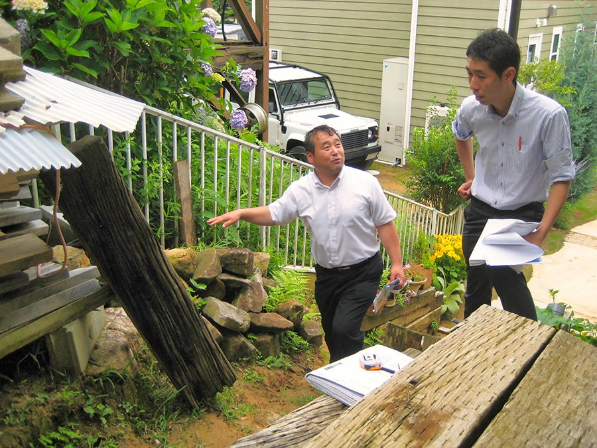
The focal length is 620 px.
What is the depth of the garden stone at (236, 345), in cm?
401.2
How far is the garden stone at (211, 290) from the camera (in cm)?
423.4
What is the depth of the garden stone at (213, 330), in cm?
381.3
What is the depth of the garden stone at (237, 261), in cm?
437.1
